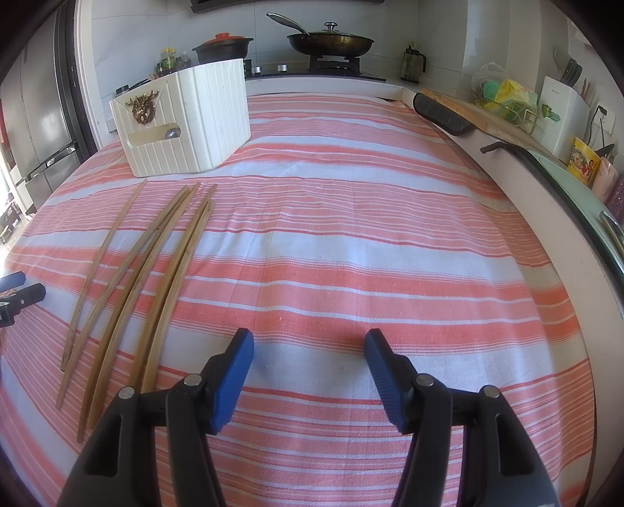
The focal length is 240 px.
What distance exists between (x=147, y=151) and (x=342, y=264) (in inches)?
10.63

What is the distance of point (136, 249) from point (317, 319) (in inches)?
6.14

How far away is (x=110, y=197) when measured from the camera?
22.7 cm

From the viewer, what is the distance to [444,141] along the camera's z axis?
12.94 inches

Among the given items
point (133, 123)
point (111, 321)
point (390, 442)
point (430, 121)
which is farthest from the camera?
point (430, 121)

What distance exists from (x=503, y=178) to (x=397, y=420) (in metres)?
0.30

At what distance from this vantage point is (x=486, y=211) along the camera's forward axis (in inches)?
7.72

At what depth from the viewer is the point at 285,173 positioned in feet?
0.74

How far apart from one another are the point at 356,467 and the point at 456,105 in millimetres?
491

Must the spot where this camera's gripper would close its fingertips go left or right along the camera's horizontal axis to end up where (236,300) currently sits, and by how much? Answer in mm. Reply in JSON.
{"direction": "left", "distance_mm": 43}

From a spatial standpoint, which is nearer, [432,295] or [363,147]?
[432,295]

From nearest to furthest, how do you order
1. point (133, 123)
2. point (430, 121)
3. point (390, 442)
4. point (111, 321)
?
point (390, 442) → point (111, 321) → point (133, 123) → point (430, 121)

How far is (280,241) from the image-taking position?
16.6 centimetres

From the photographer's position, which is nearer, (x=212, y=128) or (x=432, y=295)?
(x=432, y=295)

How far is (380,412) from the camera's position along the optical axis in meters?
0.10

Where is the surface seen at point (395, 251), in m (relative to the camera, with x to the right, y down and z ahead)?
(0.061, -0.013, 0.160)

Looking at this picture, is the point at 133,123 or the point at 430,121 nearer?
the point at 133,123

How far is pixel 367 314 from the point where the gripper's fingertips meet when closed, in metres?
0.03

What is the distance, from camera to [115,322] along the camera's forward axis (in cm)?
12.2

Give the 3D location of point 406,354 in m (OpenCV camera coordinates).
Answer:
(0.053, 0.045, 0.114)

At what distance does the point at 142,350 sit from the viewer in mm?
111

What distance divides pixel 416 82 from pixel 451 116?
0.79m

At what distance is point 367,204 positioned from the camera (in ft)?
0.64

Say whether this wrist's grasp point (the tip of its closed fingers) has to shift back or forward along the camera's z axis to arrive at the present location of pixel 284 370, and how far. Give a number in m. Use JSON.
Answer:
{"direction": "back", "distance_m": 0.019}

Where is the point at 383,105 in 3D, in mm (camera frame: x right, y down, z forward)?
(189, -411, 474)

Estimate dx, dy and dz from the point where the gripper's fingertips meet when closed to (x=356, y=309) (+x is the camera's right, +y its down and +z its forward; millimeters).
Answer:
(26, -14, 2)

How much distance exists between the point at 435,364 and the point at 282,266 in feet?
0.35
